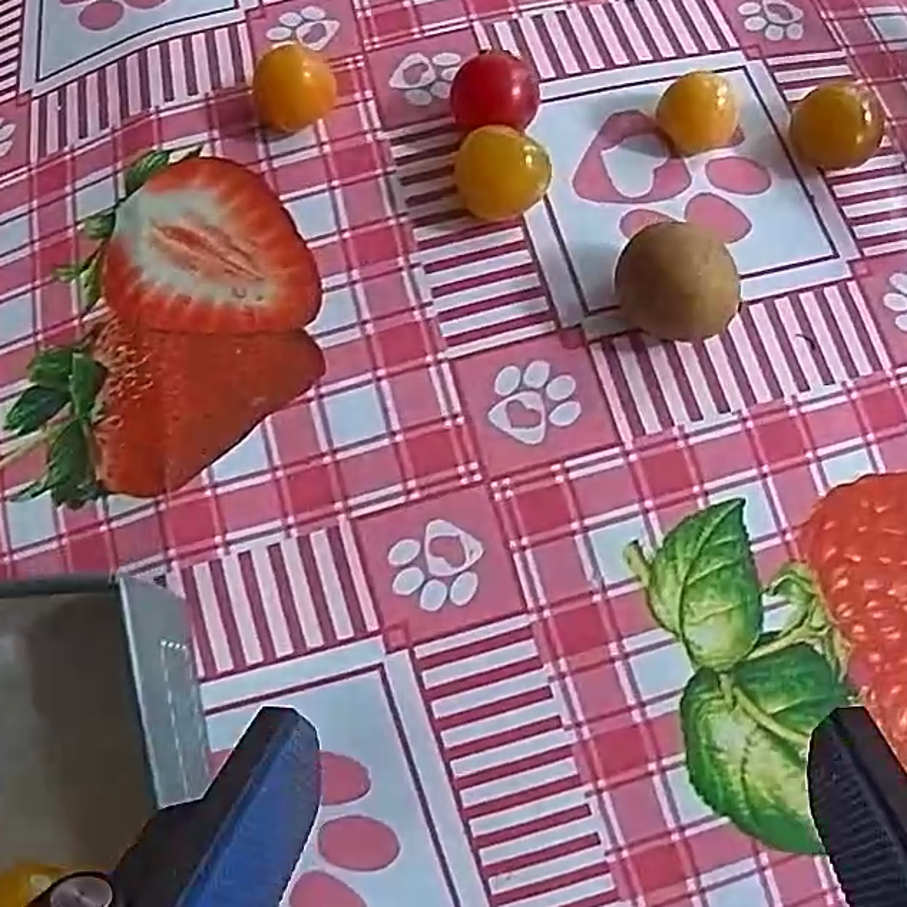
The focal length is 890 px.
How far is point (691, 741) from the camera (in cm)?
17.6
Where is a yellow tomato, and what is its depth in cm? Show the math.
Pixel: (502, 174)
Edge pixels: (453, 172), (550, 172)
Apparent span = 550 - 453 = 97 px
Actual span: about 2.2 cm
Depth = focal length * actual span / apparent span = 890 * 2.2 / 97 = 20.2 cm
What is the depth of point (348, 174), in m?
0.202
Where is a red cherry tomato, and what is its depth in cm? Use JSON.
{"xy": [495, 89], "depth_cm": 19.1}
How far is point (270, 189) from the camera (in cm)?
20.0
